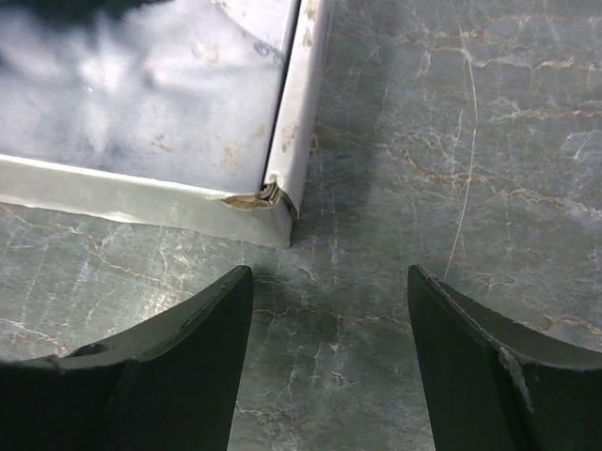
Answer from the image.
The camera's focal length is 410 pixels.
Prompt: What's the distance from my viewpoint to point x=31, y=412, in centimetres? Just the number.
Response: 4.8

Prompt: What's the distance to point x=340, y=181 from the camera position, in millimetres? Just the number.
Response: 160

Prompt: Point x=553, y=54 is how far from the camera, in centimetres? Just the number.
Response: 16.2

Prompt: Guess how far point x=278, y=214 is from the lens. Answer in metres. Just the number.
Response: 0.111

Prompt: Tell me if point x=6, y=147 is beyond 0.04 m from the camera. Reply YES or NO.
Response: YES.

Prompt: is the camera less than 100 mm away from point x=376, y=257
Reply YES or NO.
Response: NO.

